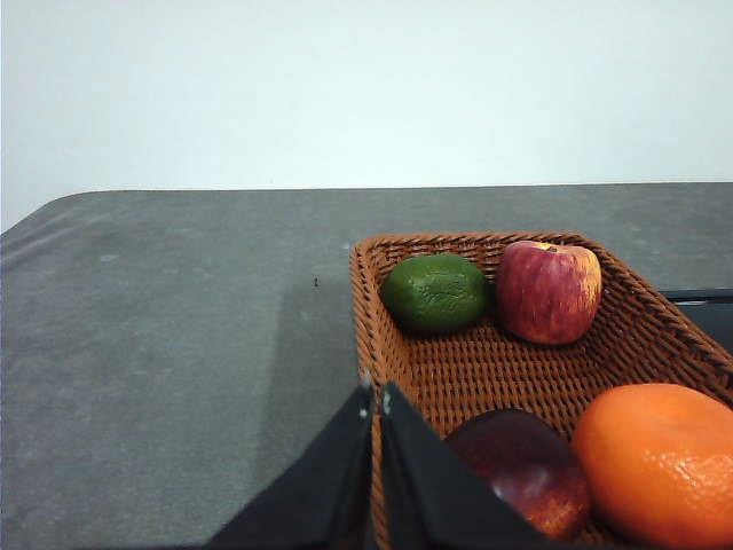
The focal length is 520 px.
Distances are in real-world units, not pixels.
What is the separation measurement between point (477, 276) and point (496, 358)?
59 mm

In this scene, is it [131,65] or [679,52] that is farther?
[679,52]

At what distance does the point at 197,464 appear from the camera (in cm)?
28.6

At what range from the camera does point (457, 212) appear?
0.659m

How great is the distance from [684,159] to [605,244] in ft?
1.075

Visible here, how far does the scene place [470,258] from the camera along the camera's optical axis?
1.385 ft

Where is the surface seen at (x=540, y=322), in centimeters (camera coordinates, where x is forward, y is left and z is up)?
(34.8, -10.6, -3.2)

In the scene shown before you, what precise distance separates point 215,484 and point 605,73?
2.305 ft

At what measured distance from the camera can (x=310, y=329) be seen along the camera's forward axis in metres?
0.411

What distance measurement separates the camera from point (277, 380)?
353 millimetres

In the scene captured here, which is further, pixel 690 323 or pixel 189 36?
pixel 189 36

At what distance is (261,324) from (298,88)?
1.286 feet

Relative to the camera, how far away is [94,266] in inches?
20.00

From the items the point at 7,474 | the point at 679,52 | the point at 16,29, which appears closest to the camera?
the point at 7,474

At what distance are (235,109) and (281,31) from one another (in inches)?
4.52

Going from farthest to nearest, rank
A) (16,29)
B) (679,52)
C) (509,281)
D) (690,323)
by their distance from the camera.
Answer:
(679,52) > (16,29) > (509,281) > (690,323)

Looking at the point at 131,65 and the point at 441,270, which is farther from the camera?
the point at 131,65

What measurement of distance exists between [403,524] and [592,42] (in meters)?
0.754

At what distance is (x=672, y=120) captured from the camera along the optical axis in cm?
75.1

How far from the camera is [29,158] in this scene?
0.694 metres

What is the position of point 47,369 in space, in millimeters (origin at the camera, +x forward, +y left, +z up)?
(359, 229, -66)

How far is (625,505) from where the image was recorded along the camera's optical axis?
8.41 inches

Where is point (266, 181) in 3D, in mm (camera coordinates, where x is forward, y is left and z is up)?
(736, 162, 131)
